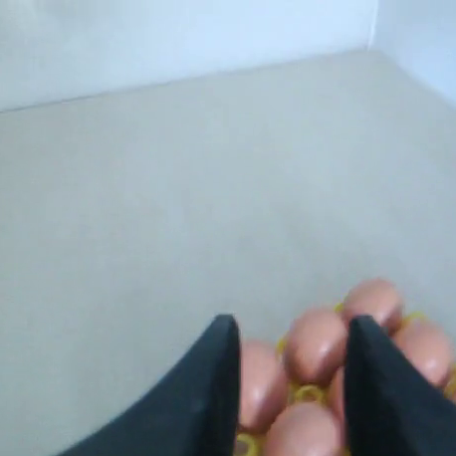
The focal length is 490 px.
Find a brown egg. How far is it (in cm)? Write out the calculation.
Pixel: (304, 440)
Endpoints: (265, 440), (342, 440)
Size in pixels = 342 - 265 = 77 px
Actual size ≈ 3.9 cm
Distance = focal length · actual size / size in pixels = 490 · 3.9 / 77 = 24.8 cm
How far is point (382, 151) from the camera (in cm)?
57.9
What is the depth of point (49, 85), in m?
0.63
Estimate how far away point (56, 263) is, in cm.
42.8
